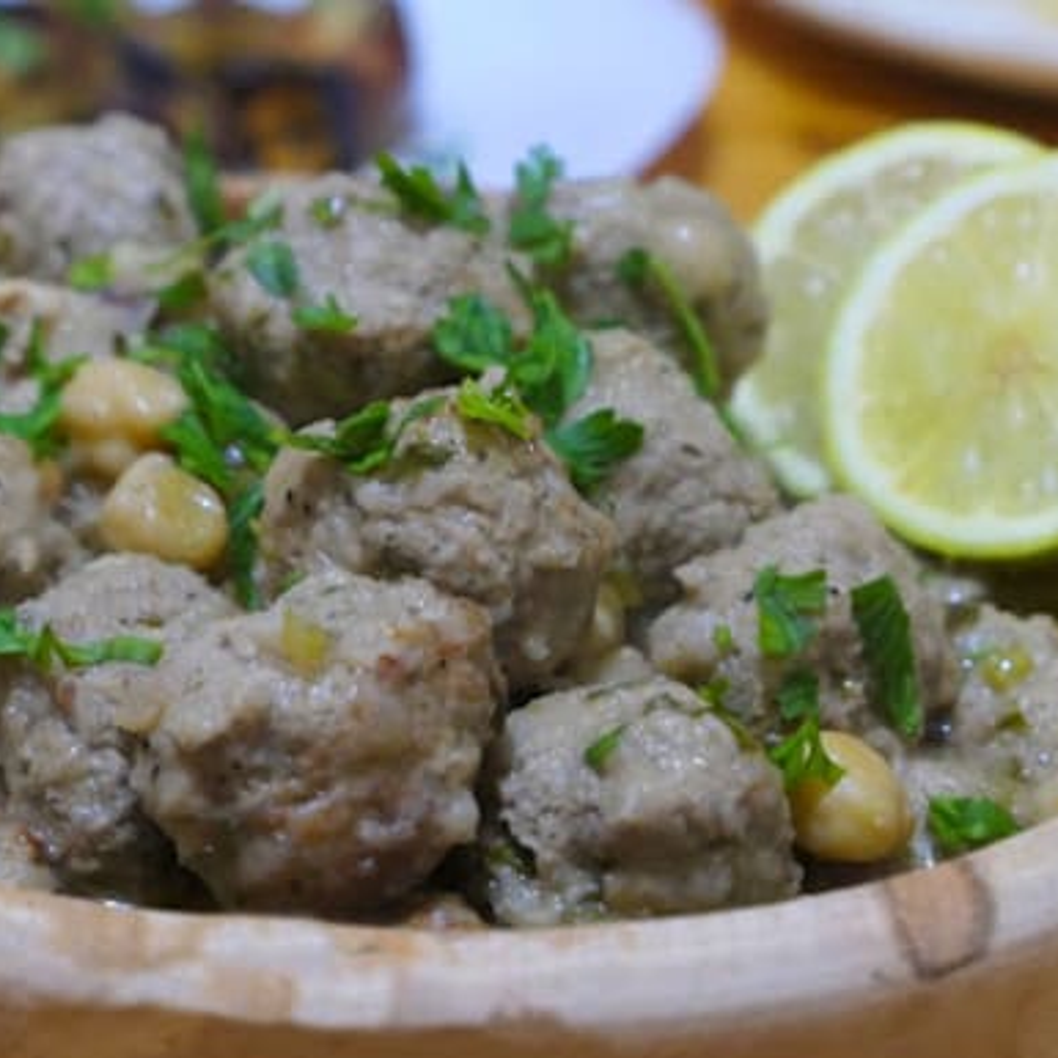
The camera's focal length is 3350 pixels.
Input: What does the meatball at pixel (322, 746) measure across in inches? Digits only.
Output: 1.4
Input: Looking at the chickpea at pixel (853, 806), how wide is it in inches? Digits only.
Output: 0.5
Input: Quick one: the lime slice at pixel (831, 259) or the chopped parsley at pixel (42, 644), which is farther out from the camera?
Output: lime slice
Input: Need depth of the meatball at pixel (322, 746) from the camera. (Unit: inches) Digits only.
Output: 12.1
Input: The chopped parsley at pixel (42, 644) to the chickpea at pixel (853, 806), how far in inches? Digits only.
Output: 3.2
